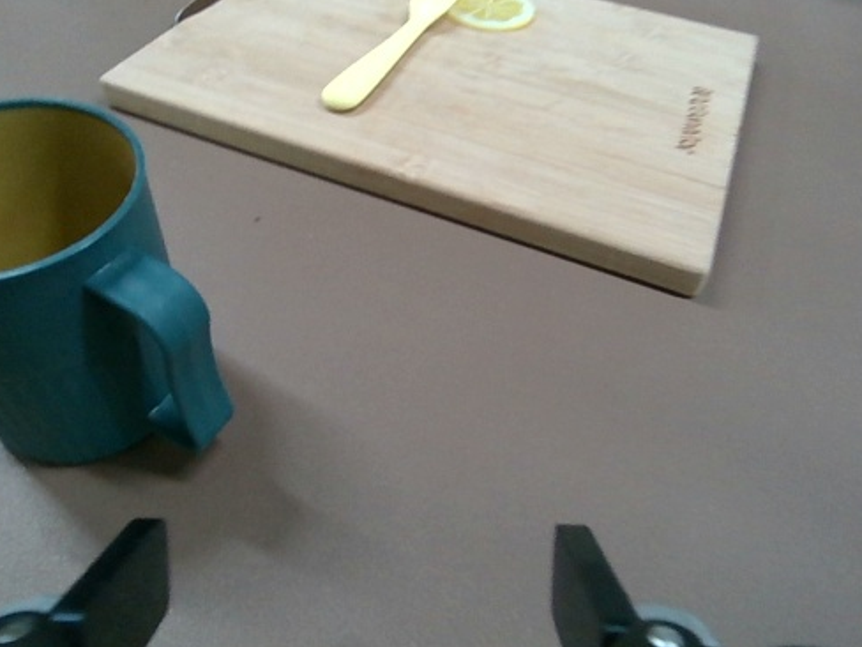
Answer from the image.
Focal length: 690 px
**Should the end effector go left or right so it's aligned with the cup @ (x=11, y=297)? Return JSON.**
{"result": "left"}

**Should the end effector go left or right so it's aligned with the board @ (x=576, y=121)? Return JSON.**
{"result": "right"}

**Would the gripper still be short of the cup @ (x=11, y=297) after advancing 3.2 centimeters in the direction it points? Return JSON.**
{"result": false}

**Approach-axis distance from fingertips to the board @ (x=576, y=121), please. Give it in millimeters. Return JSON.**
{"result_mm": 215}

